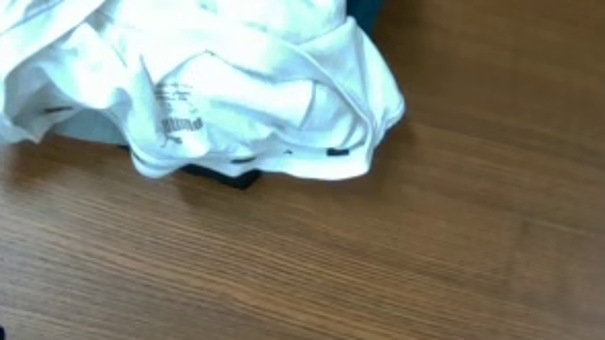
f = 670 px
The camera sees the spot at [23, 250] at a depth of 15 inches.
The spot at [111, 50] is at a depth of 11 inches.
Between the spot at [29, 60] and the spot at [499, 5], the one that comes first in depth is the spot at [29, 60].
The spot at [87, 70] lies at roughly 12 inches from the camera.
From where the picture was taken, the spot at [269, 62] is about 12 inches away.
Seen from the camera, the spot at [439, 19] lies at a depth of 17 inches.
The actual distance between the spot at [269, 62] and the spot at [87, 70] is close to 3 inches.
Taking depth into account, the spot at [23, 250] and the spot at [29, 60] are 5 inches apart.
